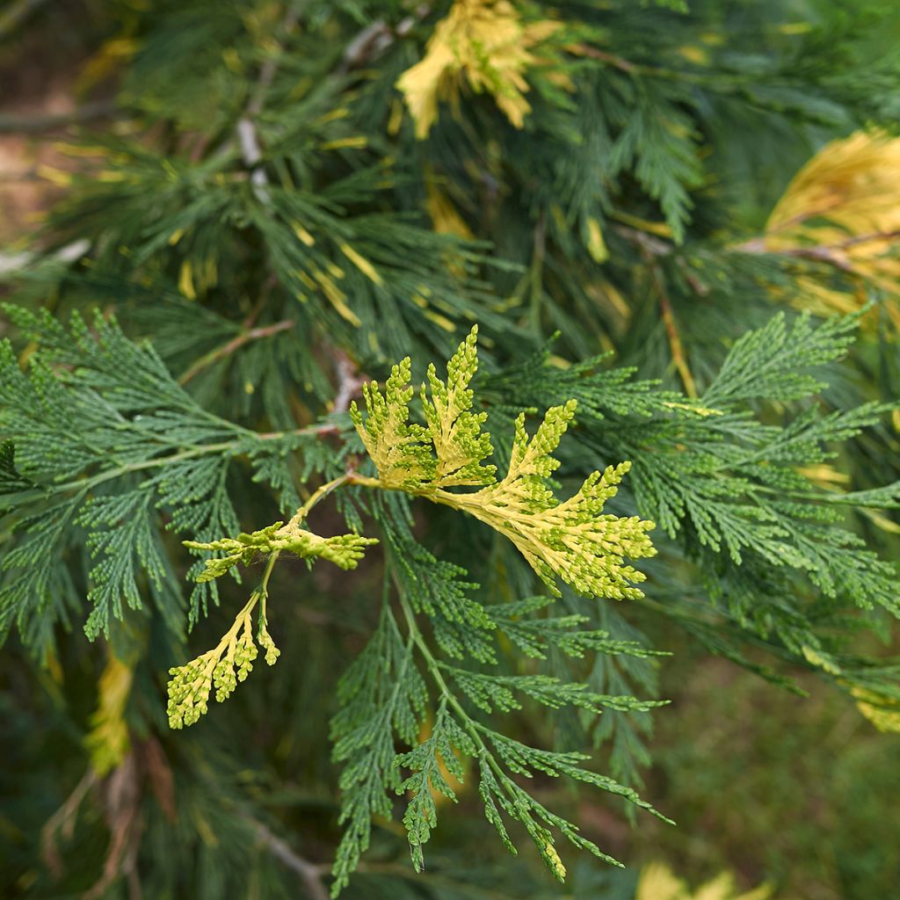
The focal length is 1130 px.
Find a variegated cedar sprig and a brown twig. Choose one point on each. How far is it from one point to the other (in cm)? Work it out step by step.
Variegated cedar sprig: at (512, 496), depth ≈ 24.8 cm
Brown twig: at (671, 326), depth ≈ 35.3 cm
Offset in the image plane ≈ 7.4 cm
Depth offset = 35.3 - 24.8 = 10.5 cm
Straight-line distance = √(offset in the image plane² + depth offset²) = √(7.4² + 10.5²) = 12.8 cm
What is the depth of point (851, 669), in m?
0.30
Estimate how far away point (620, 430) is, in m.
0.28
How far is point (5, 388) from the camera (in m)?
0.27
